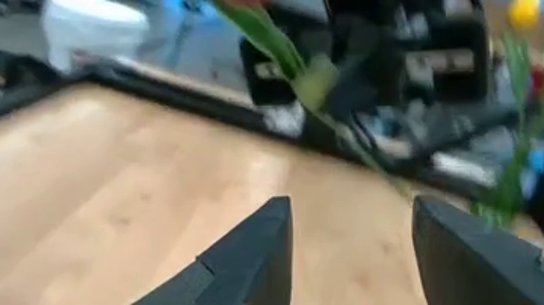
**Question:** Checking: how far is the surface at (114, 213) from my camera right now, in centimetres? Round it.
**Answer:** Roughly 48 centimetres.

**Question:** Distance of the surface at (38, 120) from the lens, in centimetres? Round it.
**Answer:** Roughly 61 centimetres.

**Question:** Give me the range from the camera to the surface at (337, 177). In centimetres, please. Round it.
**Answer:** Roughly 70 centimetres.

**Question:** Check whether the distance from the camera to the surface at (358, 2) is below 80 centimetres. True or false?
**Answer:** True.

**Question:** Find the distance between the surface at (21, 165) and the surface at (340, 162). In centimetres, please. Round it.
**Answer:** Roughly 44 centimetres.

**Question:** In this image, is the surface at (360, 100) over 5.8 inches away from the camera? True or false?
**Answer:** True.

